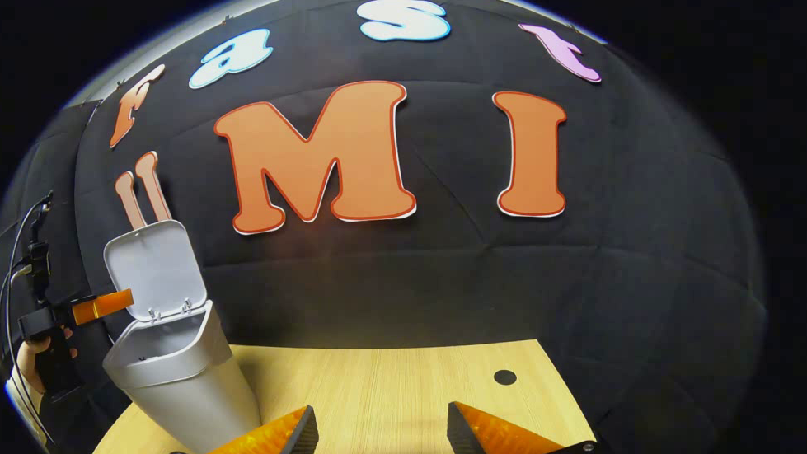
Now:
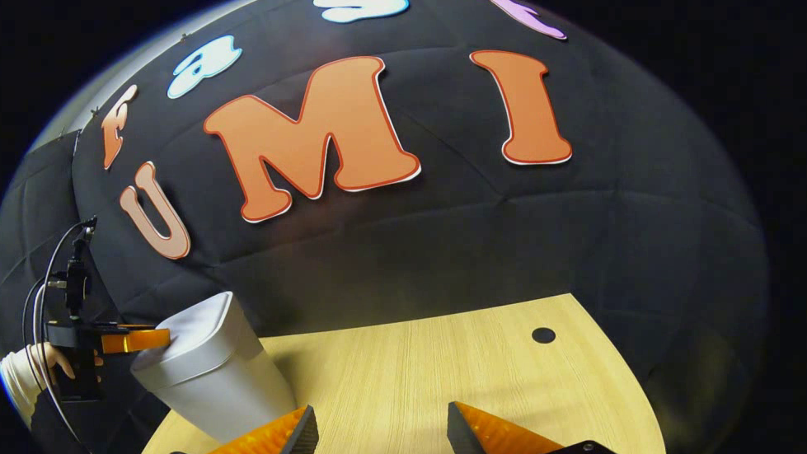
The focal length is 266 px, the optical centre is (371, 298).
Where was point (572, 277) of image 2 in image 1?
[540, 325]
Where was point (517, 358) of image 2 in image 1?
[477, 396]
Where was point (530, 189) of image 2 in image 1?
[516, 239]
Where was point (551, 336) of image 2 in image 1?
[512, 378]
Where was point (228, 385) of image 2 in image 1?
[201, 394]
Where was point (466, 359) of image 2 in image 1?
[428, 391]
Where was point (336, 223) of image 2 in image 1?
[325, 248]
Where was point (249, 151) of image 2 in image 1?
[253, 161]
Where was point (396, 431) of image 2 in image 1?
[354, 452]
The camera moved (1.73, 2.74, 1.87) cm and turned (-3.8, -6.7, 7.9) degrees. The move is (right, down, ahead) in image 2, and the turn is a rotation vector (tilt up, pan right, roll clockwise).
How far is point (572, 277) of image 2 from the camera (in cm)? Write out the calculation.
In image 1: (540, 325)
Lens distortion: too large to triangulate
Estimated depth ≈ 50.1 cm
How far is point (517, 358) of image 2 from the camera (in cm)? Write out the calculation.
In image 1: (477, 396)
Lens distortion: too large to triangulate
Estimated depth ≈ 45.0 cm
